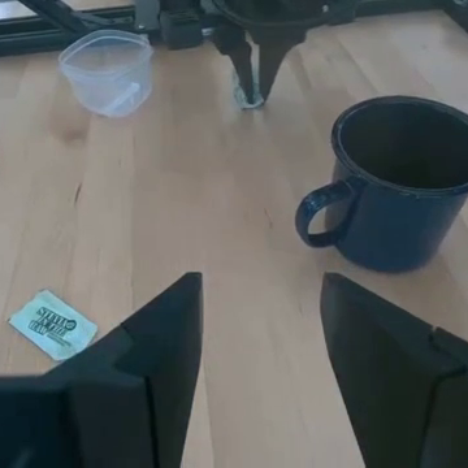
Query: Relative to the gripper, how far over to the left or right is the black mug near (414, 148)? A rough figure will do.
Result: 13cm to the right
Query: What distance separates the black mug from the camera? A rough figure will do.
Result: 32cm
